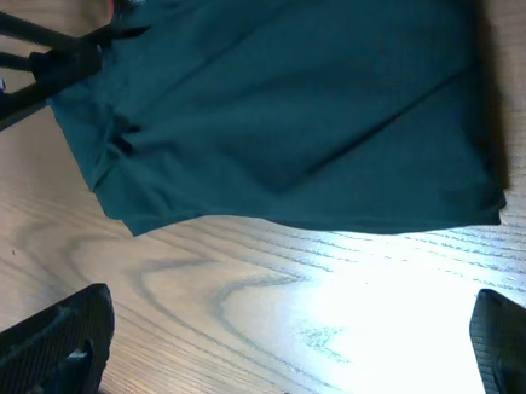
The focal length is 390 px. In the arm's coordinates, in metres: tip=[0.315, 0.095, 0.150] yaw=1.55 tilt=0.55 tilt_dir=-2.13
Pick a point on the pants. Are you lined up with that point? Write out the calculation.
Pants: pixel (296, 92)
Where the gripper would land: (414, 200)
Error right in the picture: about -0.075 m
Error up in the picture: about 0.061 m
Picture right, in the arm's axes = (cos(yaw), sin(yaw)) = (cos(1.55), sin(1.55)) = (0.021, 1.000)
Picture up, in the arm's axes = (-sin(yaw), cos(yaw)) = (-1.000, 0.021)
Move = error right * picture right + error up * picture up = -0.075 * (0.021, 1.000) + 0.061 * (-1.000, 0.021) = (-0.063, -0.074) m
New position = tip + move = (0.315, 0.095) + (-0.063, -0.074) = (0.252, 0.021) m
Distance to move = sqrt((-0.063)^2 + (-0.074)^2) = 0.097 m
Lined up (within 0.02 m)? 0.097 >= 0.02, so no
